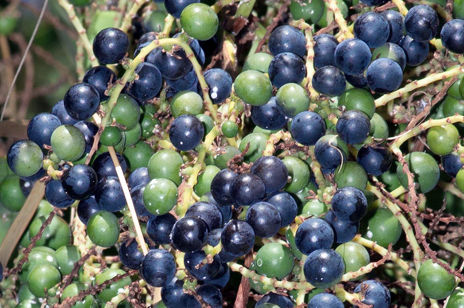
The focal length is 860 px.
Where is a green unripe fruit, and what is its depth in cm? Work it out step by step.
Position in the image: (420, 171)
Endpoints: (404, 158), (438, 182)
Size in the image = √((438 − 404)² + (182 − 158)²) = 42 px
Real size ≈ 1.1 cm
Depth = focal length × real size ÷ size in the image = 860 × 1.1 ÷ 42 = 22.5 cm
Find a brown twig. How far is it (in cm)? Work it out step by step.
Position in the image: (32, 243)
Endpoints: (8, 275), (57, 207)
Size in the image = √((57 − 8)² + (275 − 207)²) = 84 px
Real size ≈ 2.2 cm
Depth = focal length × real size ÷ size in the image = 860 × 2.2 ÷ 84 = 22.5 cm
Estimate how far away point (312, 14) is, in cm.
24.3
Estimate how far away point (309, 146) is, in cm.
22.3
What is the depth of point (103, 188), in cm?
22.2
